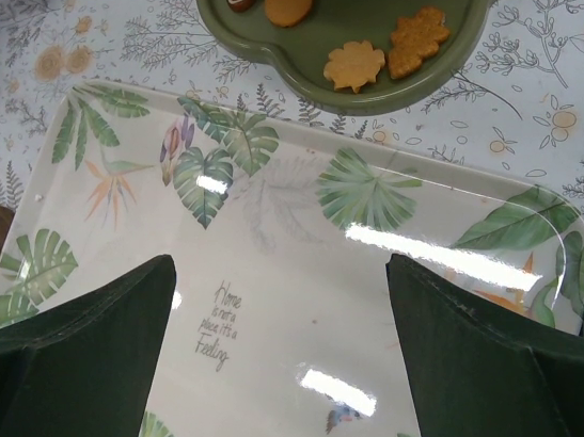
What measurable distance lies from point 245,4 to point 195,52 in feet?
0.198

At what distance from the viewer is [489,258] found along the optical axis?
0.267 meters

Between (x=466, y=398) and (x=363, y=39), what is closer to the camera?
(x=466, y=398)

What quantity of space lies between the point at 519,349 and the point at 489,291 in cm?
21.5

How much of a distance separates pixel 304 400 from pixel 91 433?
0.737 ft

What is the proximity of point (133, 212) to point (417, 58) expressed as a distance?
10.15 inches

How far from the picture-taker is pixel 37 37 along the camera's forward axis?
44.1cm

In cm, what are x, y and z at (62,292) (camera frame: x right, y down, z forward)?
(-20.7, 6.7, 37.3)

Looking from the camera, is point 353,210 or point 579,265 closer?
point 579,265

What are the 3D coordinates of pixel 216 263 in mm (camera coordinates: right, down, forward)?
(-59, 35, 326)

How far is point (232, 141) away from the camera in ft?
1.111

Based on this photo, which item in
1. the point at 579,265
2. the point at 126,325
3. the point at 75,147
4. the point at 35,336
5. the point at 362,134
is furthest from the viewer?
the point at 75,147

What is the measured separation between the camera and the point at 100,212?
372mm

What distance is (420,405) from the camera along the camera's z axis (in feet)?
0.386

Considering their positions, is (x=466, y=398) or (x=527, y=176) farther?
(x=527, y=176)

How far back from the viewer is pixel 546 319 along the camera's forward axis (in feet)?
0.827

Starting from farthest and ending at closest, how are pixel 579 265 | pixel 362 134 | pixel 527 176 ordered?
pixel 362 134
pixel 527 176
pixel 579 265

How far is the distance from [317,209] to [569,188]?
0.161 meters

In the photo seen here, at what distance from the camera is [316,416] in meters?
0.286

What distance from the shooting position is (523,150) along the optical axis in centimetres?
27.2

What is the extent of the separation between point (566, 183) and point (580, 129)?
36mm

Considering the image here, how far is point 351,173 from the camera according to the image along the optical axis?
0.303 meters

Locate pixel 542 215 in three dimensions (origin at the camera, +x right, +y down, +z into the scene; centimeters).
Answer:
(15.5, -0.2, 26.0)
